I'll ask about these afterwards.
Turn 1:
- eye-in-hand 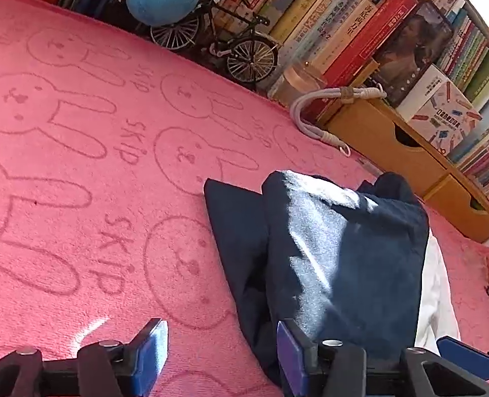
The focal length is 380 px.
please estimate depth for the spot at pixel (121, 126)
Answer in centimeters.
26.8cm.
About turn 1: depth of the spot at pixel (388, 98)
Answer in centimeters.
52.0cm.
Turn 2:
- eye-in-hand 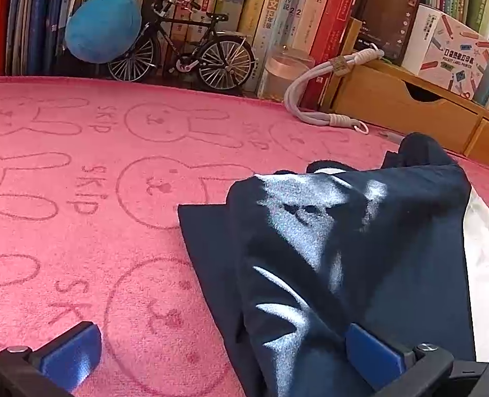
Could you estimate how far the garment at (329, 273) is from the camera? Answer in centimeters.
14.6cm.
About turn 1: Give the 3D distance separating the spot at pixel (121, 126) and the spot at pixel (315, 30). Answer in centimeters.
30.8cm.
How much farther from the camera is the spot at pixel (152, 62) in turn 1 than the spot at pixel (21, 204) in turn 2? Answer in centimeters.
17.0cm.
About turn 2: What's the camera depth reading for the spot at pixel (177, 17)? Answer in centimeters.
37.5cm.
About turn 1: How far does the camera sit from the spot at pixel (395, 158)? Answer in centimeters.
55.1cm.
